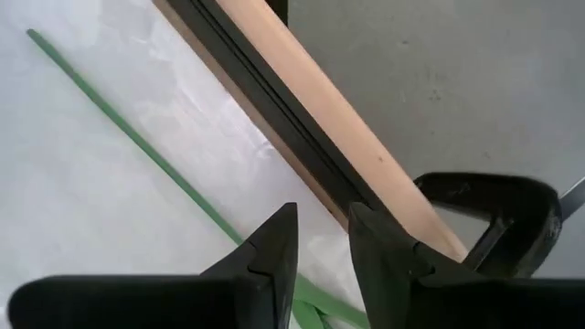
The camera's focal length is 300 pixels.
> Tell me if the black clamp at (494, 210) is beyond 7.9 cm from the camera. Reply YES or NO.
YES.
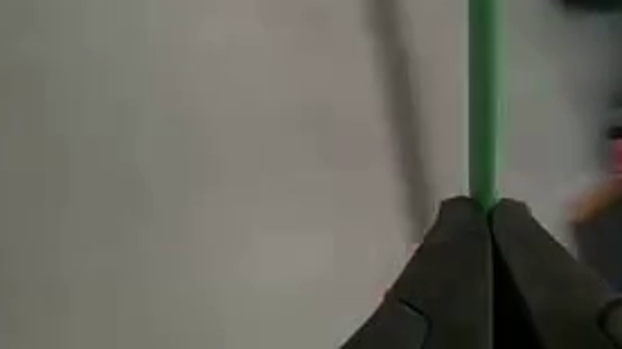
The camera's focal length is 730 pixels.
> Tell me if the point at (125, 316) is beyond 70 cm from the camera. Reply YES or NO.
YES.
